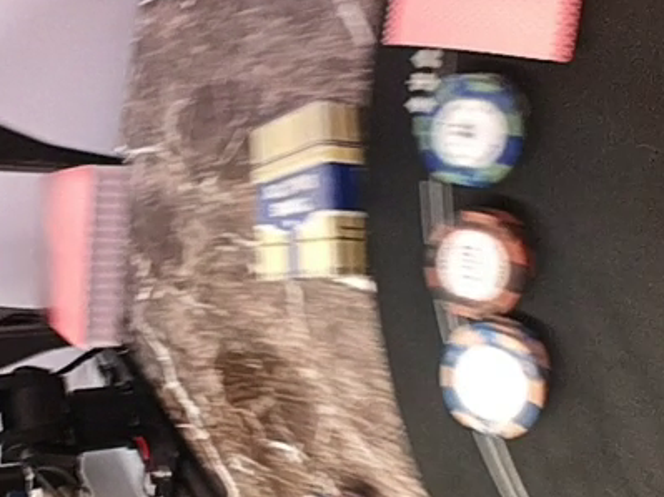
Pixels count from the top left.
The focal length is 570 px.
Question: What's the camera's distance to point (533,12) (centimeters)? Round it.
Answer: 19 cm or so.

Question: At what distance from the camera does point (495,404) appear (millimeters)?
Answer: 204 mm.

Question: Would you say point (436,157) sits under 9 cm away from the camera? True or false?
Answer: False.

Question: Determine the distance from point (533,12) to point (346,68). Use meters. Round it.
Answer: Looks like 0.12 m.

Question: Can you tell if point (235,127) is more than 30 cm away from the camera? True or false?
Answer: True.

